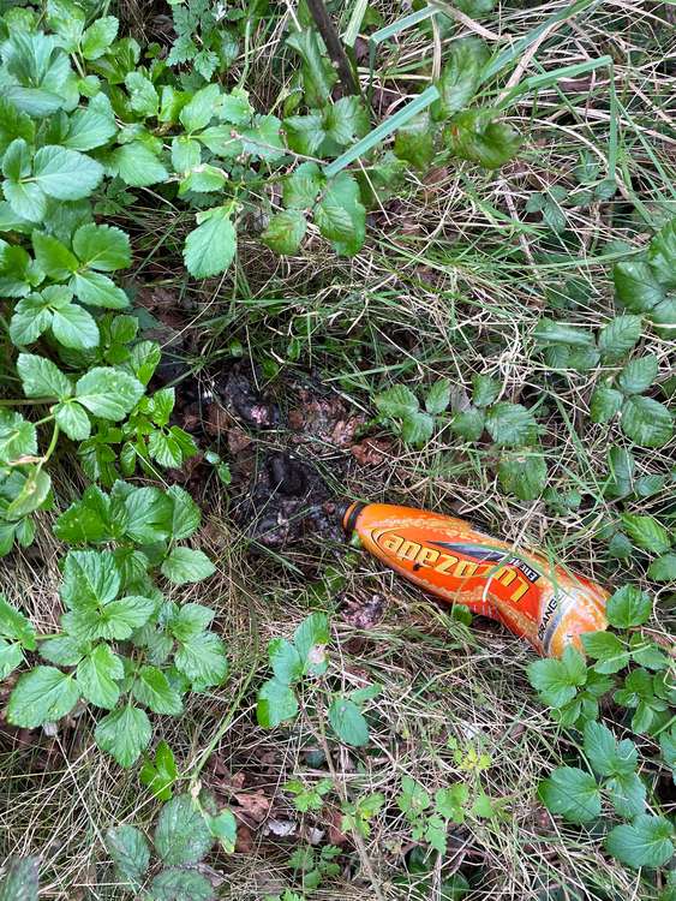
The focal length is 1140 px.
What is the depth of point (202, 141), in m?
0.761
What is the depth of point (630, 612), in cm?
82.8
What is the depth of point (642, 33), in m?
0.898
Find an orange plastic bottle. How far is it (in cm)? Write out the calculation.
Pixel: (482, 573)
Edges: (345, 511), (602, 628)
Apparent size = sqrt((602 - 345)^2 + (628 - 511)^2) = 282 px
Real size: about 22.2 cm
Depth = focal length * real size / apparent size = 1140 * 22.2 / 282 = 89.7 cm
